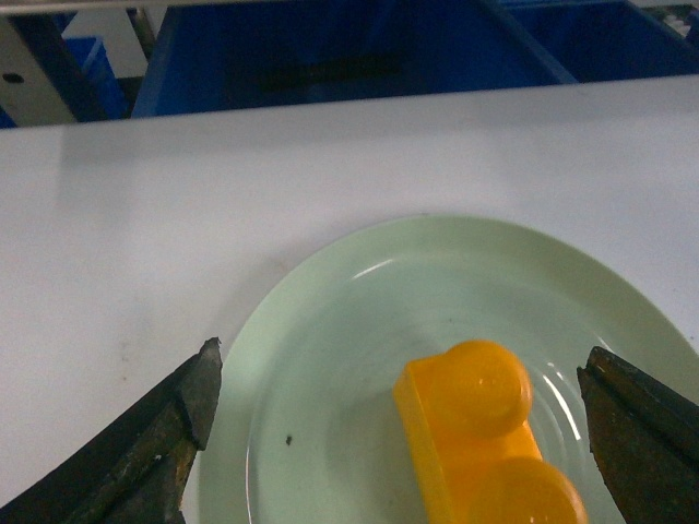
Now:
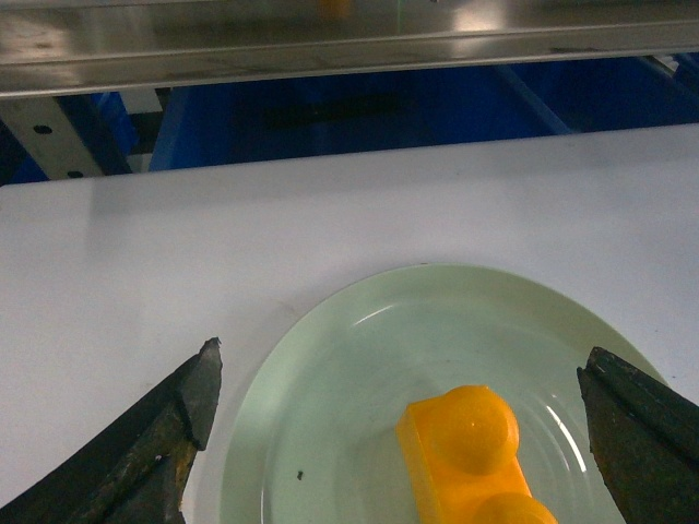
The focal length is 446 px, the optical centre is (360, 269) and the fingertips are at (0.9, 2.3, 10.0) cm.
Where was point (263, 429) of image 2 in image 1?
[248, 392]
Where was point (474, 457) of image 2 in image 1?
[481, 418]
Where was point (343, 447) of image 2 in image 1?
[336, 410]
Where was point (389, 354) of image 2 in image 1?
[386, 311]
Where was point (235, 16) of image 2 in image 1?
out of view
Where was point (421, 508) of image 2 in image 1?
[421, 475]
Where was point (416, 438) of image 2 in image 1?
[416, 399]
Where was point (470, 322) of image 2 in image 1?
[473, 278]
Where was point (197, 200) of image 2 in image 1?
[180, 148]
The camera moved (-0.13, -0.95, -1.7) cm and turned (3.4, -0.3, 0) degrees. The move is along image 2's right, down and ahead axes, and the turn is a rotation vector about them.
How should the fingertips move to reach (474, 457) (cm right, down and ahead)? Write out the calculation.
In image 1: (481, 418)
Lens distortion: small
With the camera's turn undone = (481, 418) rotated by (-3.4, 0.3, 0) degrees = (486, 448)
Shift in x = 486 - 474 = 12 px
Pixels from centre = 486 - 360 = 126 px
Depth = (focal length * move right - pixels from centre * move ahead) / shift = (446 * (-0.13) - 126 * (-1.7)) / 12 = (-57.98 - (-214.2)) / 12 = 156.22 / 12 = 13.0 cm
Right of the camera = (x - centre x) * depth / focal length = (474 - 360) * 13.0 / 446 = 3.3 cm
Down from the camera = (y - centre y) * depth / focal length = (457 - 269) * 13.0 / 446 = 5.5 cm
From the fingertips = (right, down, depth) - fingertips = (3.3, 5.5, 13.0) - (0.9, 2.3, 10.0) = (2.4, 3.2, 3.0) cm
Between the fingers? no
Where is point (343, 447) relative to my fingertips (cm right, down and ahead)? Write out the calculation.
In image 1: (336, 410)
Lens distortion: small
With the camera's turn undone = (336, 410) rotated by (-3.4, 0.3, 0) degrees = (338, 440)
Shift in y = 440 - 447 = -7 px, too small to triangulate
Depth by eye ≈ 17.9 cm
Right of the camera = (x - centre x) * depth / focal length = (343 - 360) * 17.9 / 446 = -0.7 cm
Down from the camera = (y - centre y) * depth / focal length = (447 - 269) * 17.9 / 446 = 7.1 cm
From the fingertips = (right, down, depth) - fingertips = (-0.7, 7.1, 17.9) - (0.9, 2.3, 10.0) = (-1.6, 4.8, 7.9) cm
Between the fingers? no
